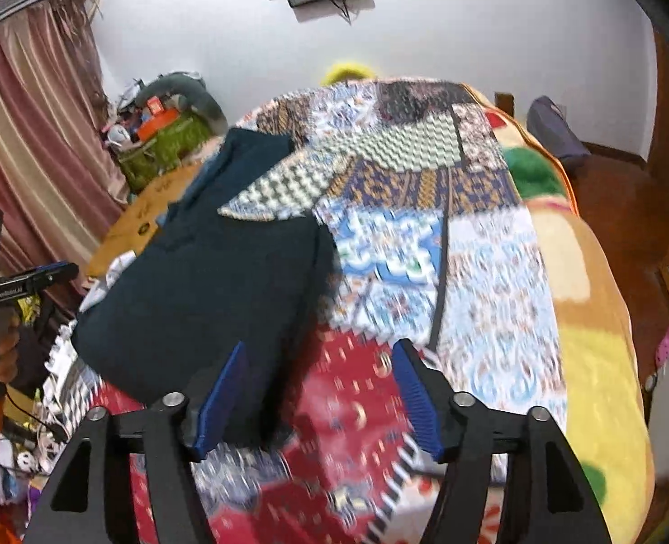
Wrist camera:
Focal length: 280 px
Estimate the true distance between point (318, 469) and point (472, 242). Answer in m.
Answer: About 0.248 metres
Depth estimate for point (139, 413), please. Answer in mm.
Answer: About 63 millimetres
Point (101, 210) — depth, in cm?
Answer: About 129.6 centimetres
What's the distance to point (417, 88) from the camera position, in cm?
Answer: About 58.4 centimetres
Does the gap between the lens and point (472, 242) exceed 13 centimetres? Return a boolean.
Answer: True
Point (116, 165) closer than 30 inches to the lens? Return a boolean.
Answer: False
